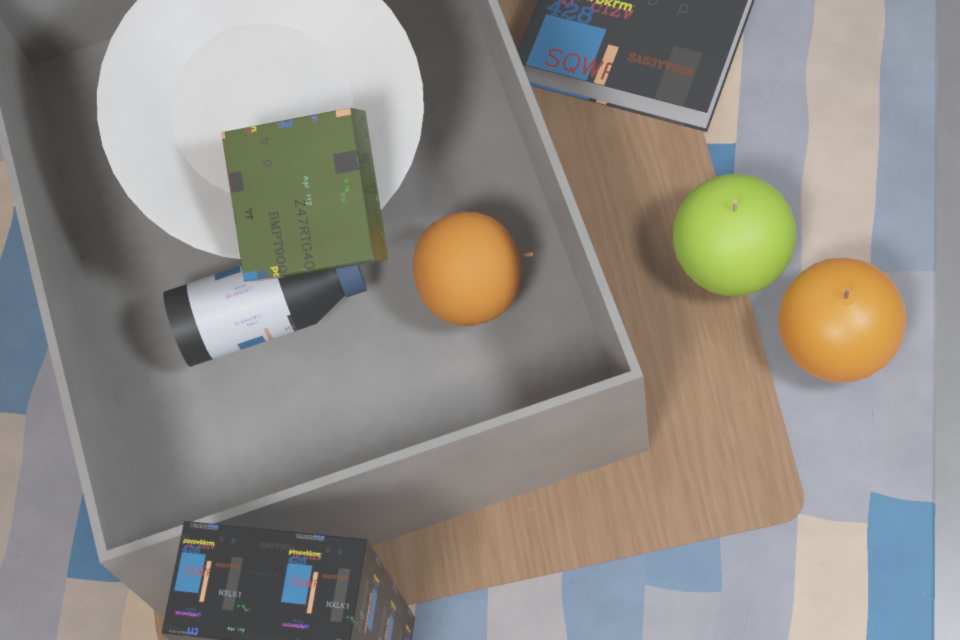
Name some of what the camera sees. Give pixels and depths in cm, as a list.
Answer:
- plate [242,81]: 106.9 cm
- bottle [251,309]: 106.9 cm

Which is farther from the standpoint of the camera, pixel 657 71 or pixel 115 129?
pixel 657 71

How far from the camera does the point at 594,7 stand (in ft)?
3.771

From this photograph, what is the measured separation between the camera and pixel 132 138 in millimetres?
1047

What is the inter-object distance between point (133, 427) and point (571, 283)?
280 mm

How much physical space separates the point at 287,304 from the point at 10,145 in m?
0.185

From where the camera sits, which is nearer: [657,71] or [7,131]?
[7,131]

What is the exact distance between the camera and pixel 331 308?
109.1cm

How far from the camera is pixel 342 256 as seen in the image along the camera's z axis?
99.5 cm

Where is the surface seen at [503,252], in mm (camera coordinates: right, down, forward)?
(14, -39, 1050)

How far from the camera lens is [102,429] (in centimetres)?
103.6

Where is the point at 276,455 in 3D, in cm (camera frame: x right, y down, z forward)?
(-12.2, 8.1, 107.9)

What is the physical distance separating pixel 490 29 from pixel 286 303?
209 millimetres

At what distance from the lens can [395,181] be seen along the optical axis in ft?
3.439

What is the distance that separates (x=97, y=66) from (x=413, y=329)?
0.294m

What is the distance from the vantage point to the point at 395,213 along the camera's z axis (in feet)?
3.718

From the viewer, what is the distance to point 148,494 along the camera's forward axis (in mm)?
1078
